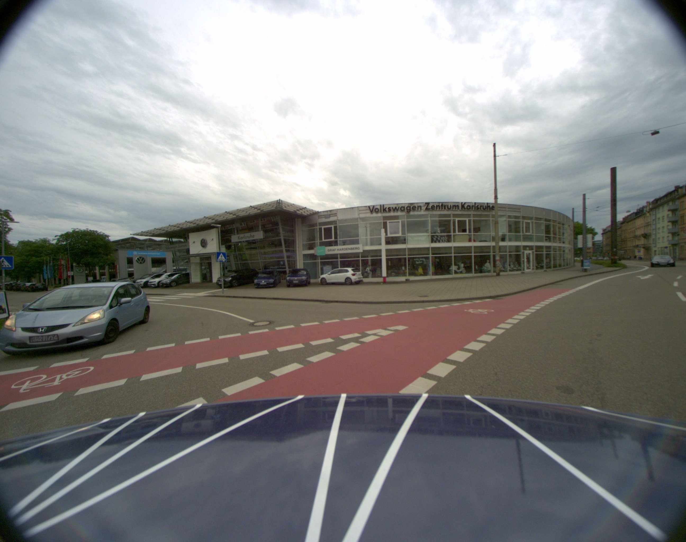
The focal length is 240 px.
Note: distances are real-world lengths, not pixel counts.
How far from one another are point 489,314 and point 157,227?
35.8 m

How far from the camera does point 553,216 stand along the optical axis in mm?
28302

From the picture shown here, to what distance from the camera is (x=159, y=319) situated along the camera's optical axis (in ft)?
31.8

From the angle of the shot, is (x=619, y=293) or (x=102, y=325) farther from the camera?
(x=619, y=293)

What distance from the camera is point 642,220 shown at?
77.7 meters

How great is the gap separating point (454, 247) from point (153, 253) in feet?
203

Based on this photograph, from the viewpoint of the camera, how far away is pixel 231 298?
16007mm

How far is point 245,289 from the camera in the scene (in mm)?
20812

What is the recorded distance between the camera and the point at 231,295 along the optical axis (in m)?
17.4

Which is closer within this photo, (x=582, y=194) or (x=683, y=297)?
(x=683, y=297)

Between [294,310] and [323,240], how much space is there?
48.3 feet

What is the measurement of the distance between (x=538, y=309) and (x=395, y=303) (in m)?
5.17

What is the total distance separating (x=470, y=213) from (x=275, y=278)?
19392 millimetres

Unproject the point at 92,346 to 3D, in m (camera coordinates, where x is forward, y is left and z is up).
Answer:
(5.46, 5.71, -1.66)

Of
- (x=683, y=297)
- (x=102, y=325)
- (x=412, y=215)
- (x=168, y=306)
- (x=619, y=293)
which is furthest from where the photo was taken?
(x=412, y=215)

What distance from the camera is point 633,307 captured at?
7900mm

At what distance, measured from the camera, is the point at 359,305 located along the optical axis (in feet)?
37.9

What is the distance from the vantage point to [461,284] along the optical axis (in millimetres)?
17272

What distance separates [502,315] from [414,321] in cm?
294

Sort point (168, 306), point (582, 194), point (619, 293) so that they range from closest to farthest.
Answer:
1. point (619, 293)
2. point (168, 306)
3. point (582, 194)

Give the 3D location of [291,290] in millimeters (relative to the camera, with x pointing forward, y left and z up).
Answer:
(18655, 4102, -1314)

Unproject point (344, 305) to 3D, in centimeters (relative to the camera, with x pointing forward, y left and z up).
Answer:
(1183, 0, -155)

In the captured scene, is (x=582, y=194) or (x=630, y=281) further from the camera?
(x=582, y=194)
